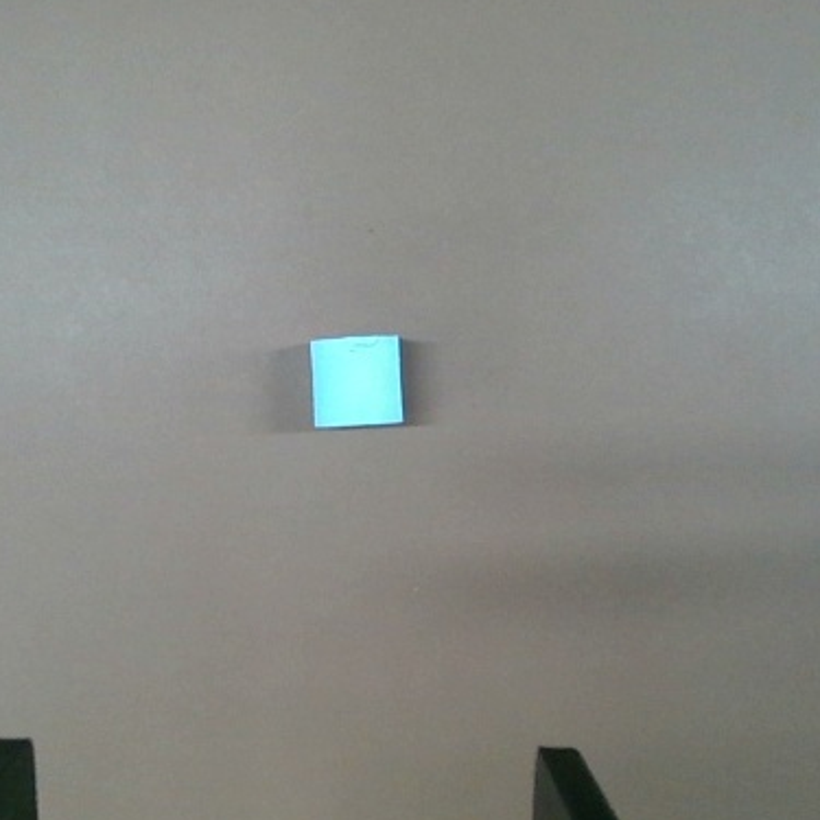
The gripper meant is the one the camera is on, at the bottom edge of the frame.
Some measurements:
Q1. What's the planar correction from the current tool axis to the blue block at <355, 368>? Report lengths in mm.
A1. The gripper should go 21 mm to the right and 98 mm up.

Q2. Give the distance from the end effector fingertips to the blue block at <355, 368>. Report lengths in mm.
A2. About 441 mm straight-line.

